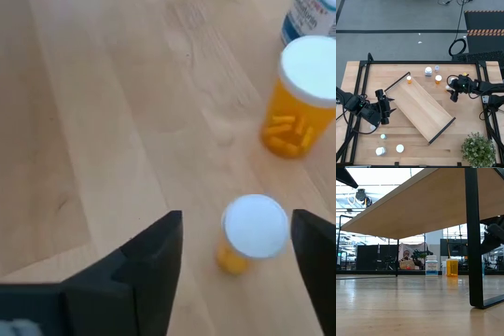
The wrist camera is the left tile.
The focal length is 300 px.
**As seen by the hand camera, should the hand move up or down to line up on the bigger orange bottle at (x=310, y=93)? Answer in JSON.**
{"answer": "up"}

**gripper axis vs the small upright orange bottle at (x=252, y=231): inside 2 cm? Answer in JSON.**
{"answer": true}

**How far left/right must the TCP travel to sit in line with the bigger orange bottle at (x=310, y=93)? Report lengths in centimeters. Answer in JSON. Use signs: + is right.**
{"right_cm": 3.9}

